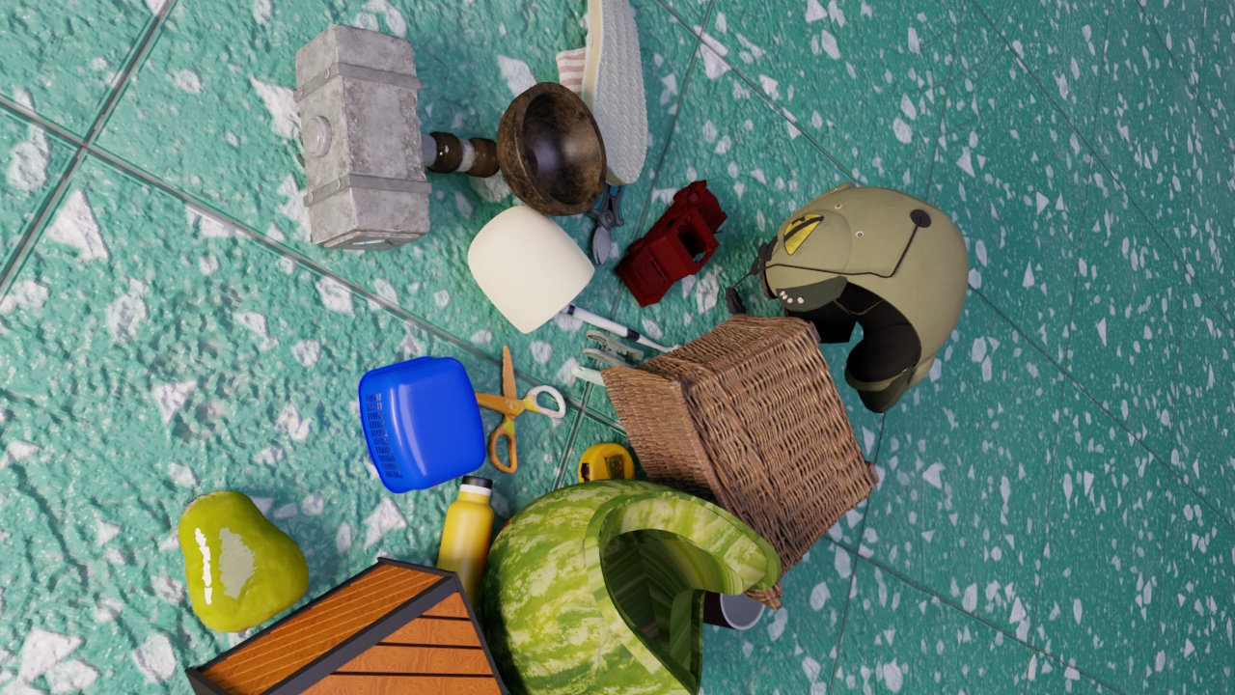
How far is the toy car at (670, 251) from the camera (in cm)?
100.3
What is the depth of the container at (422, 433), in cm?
78.6
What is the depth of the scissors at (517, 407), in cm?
87.4
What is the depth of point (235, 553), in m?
0.657
